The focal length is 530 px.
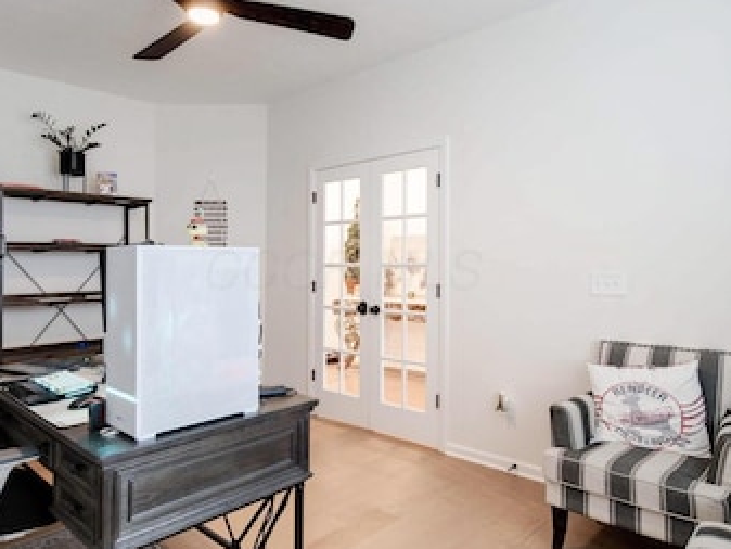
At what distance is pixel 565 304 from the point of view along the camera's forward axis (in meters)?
3.04

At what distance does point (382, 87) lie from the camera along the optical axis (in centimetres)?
388

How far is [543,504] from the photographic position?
9.31ft

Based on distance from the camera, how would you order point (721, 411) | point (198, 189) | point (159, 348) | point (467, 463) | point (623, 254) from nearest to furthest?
point (159, 348), point (721, 411), point (623, 254), point (467, 463), point (198, 189)

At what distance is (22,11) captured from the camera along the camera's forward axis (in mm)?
2915

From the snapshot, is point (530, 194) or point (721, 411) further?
point (530, 194)

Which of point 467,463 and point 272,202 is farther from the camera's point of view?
point 272,202

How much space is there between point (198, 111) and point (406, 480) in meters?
3.57

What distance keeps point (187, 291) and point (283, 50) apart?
264cm

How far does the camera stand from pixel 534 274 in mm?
3156

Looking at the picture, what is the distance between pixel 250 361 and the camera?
5.24 ft

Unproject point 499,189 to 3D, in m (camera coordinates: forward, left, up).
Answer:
(3.29, -0.82, 0.52)

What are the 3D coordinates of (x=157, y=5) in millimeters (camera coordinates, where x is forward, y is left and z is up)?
(2879, 1162, 1496)

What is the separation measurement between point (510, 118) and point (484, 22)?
2.02 feet

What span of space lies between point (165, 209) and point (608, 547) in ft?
13.4

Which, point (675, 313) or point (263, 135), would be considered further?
point (263, 135)

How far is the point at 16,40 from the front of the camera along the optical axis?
3274 mm

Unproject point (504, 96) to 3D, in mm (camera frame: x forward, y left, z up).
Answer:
(3261, -835, 1087)

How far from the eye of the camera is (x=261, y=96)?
4506 millimetres

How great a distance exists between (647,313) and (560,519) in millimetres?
1121

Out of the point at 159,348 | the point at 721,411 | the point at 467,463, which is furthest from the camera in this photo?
the point at 467,463

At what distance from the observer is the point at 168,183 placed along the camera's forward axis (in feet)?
15.4

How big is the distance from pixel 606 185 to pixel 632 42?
74 centimetres
